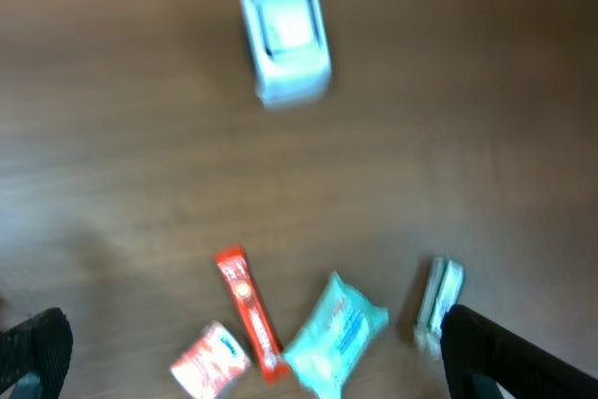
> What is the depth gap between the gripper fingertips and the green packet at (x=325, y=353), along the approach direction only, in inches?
8.0 inches
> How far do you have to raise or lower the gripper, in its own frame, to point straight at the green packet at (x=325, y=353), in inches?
9.6 inches down
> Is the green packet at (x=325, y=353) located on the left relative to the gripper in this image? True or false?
false
